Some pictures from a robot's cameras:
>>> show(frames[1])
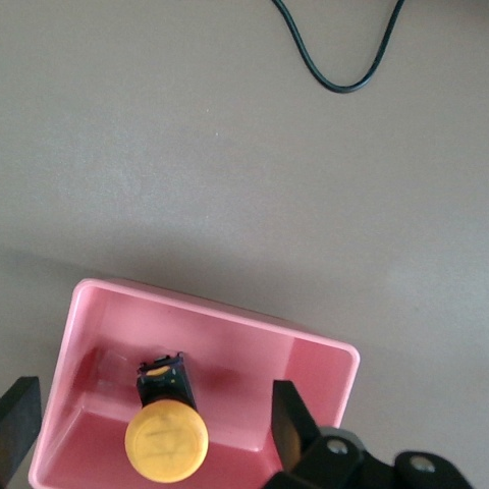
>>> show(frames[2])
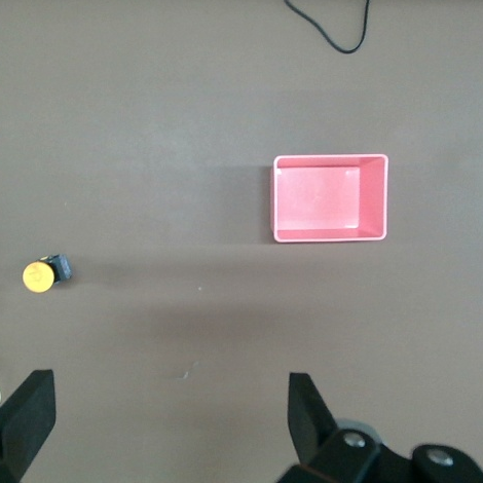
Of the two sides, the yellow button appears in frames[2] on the left.
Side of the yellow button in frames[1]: left.
